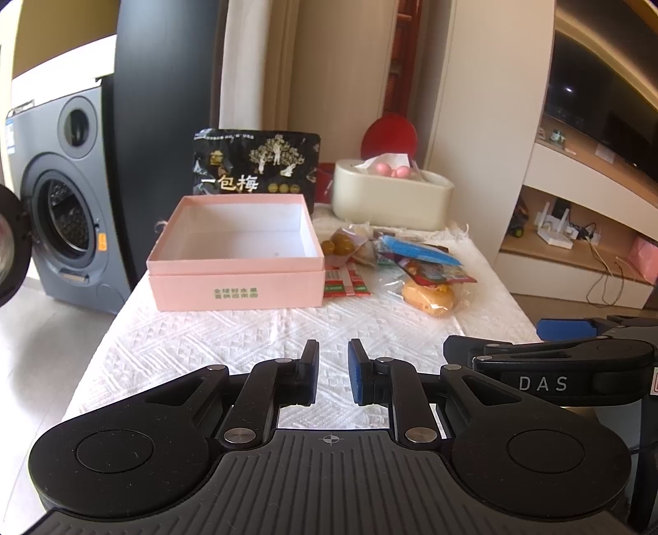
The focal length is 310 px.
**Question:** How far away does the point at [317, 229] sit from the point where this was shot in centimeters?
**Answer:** 53.6

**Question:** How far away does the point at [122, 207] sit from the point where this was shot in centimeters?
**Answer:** 74.5

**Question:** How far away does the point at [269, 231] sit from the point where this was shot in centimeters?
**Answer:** 49.9

